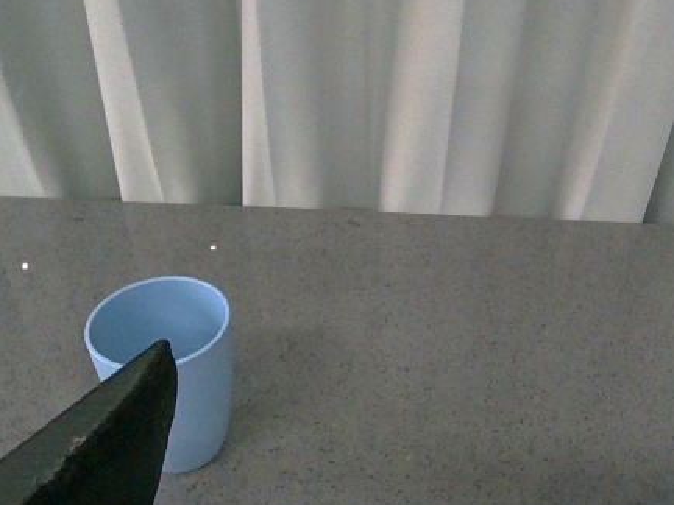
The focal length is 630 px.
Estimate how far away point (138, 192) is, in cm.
67.6
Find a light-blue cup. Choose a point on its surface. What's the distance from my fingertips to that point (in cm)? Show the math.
Where the fingertips would meet: at (426, 364), depth ≈ 10.2 cm
Light-blue cup: at (183, 310), depth ≈ 39.4 cm
Ahead = object depth - fingertip depth = 39.4 - 10.2 = 29.2 cm
Right of the fingertips ≈ -12.8 cm
Down from the fingertips ≈ 2.8 cm
Total distance = √(ahead² + right² + down²) = √(29.2² + (-12.8)² + 2.8²) = 32.0 cm
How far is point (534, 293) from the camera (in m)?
0.56
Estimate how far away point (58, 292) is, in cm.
54.1
